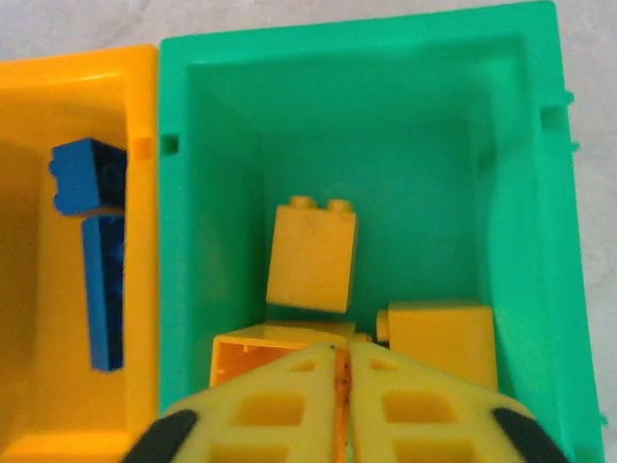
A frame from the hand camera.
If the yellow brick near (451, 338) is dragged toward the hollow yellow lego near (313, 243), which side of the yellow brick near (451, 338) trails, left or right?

Right.

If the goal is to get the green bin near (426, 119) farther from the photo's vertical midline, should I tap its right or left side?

Left.

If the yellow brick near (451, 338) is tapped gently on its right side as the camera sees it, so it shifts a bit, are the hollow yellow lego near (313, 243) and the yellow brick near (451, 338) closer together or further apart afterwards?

Closer together.

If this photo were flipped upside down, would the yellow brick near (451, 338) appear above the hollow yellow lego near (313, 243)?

Yes.

